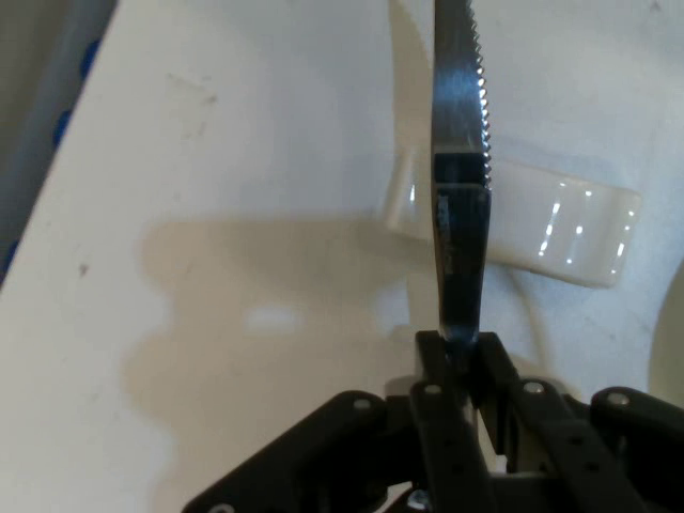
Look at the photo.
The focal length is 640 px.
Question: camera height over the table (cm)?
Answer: 22.8 centimeters.

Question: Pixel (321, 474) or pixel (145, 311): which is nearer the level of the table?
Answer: Pixel (145, 311).

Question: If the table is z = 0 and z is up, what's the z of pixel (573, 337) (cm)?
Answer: 0.0 centimeters.

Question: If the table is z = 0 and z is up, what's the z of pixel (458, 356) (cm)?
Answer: 5.1 centimeters.

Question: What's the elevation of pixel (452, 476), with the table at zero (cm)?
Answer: 12.6 centimeters.

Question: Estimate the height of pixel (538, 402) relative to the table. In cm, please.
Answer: 9.3 centimeters.

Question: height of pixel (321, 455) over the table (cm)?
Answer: 11.0 centimeters.

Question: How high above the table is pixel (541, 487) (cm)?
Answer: 12.1 centimeters.

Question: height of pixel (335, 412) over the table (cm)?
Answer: 9.7 centimeters.

